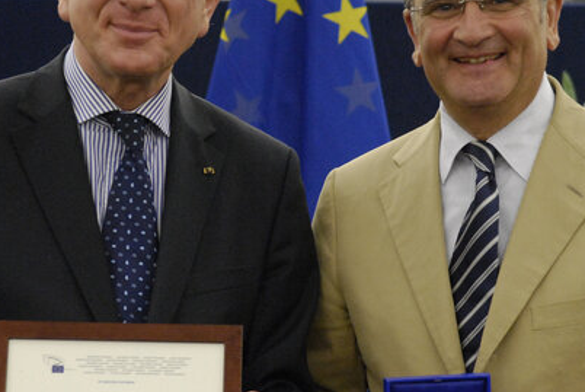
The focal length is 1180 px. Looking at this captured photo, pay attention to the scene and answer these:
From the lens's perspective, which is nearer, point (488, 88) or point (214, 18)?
point (488, 88)

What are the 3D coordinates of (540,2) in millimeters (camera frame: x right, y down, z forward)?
(393, -306, 1856)

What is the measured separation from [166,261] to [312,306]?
282mm

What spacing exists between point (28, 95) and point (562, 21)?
8.83ft

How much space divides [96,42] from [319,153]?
4.04 ft

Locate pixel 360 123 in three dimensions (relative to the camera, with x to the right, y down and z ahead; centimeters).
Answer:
(17, -18, 287)

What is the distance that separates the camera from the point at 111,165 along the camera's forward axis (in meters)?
1.74

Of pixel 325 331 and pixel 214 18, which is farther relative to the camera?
pixel 214 18

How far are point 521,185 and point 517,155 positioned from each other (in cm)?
5

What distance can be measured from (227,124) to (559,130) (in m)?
0.53

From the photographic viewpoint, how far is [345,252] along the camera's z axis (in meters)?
1.93

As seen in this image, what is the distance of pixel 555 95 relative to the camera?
194 centimetres

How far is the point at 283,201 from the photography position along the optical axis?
1.82 meters

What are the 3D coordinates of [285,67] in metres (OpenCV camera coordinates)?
(-0.02, -0.32, 2.92)

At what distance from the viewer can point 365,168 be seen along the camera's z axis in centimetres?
200

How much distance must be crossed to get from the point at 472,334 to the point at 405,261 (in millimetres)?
152

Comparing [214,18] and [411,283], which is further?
[214,18]

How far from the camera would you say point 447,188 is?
192 centimetres

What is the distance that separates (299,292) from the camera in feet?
5.95

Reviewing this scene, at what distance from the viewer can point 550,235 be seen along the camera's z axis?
1773 millimetres

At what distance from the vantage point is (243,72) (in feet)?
9.48
